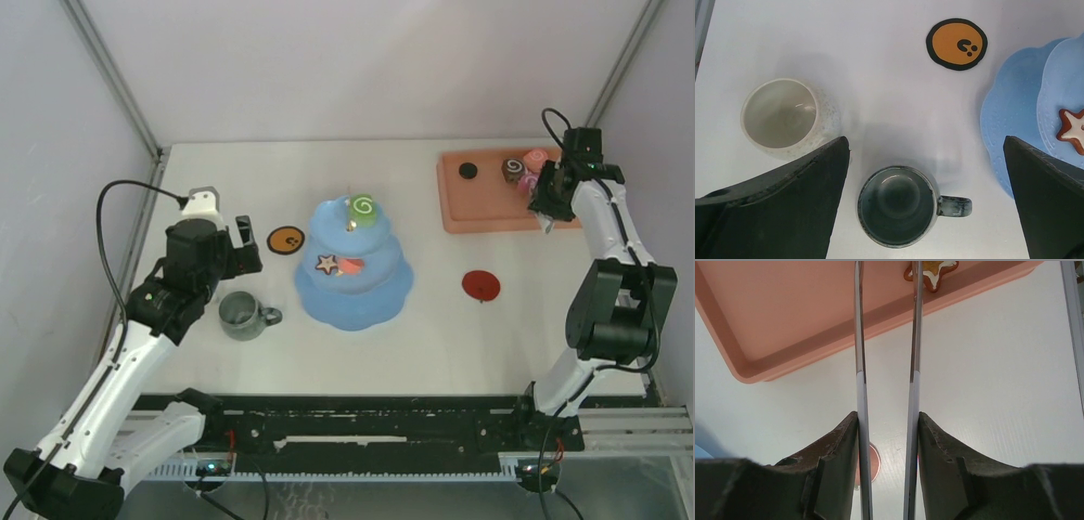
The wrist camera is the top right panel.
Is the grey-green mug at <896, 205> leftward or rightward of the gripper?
left
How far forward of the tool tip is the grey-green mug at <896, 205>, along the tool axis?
approx. 41 millimeters
